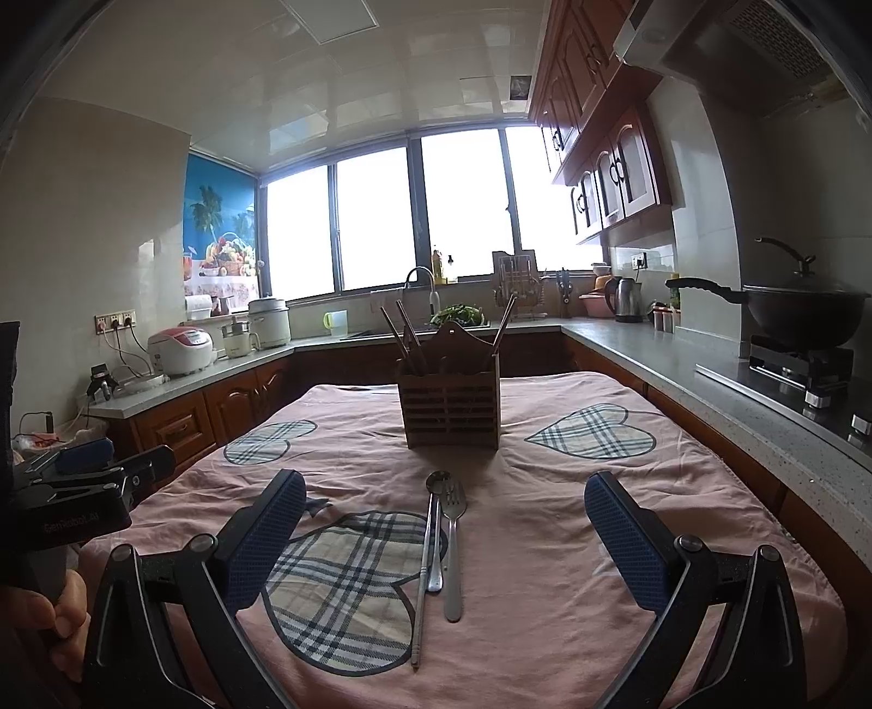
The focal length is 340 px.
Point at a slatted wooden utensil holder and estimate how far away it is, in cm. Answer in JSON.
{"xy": [452, 404], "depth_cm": 48.9}
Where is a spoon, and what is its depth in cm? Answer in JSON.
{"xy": [434, 481], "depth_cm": 39.1}
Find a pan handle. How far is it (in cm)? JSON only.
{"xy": [709, 286], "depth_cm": 52.7}
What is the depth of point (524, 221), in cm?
215.7
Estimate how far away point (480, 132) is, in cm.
203.6
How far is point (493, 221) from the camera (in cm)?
218.9
